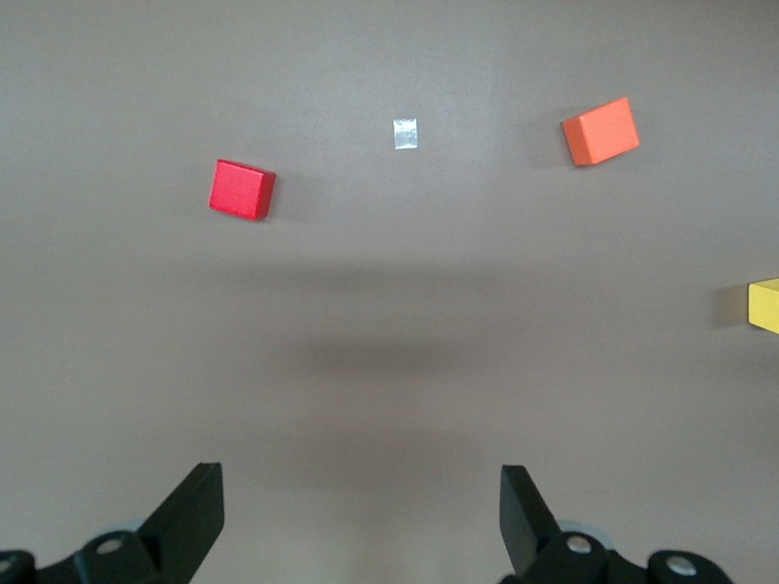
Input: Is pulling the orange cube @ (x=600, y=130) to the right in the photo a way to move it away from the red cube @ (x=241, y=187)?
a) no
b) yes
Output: b
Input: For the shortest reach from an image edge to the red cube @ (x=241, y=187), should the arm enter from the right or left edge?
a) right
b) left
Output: b
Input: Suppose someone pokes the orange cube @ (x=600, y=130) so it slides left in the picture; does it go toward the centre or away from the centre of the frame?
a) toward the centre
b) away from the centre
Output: a
